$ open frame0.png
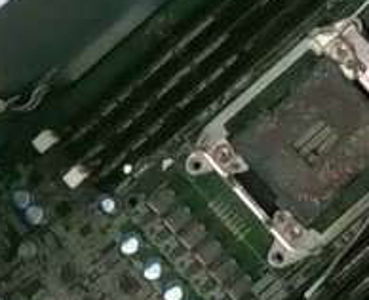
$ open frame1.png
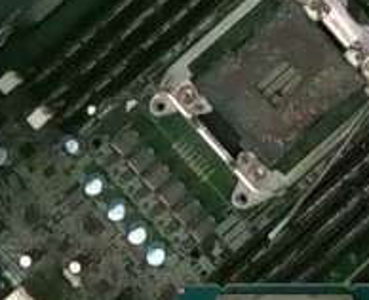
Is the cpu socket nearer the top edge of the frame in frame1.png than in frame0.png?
yes
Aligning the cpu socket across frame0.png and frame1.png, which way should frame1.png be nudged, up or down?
down
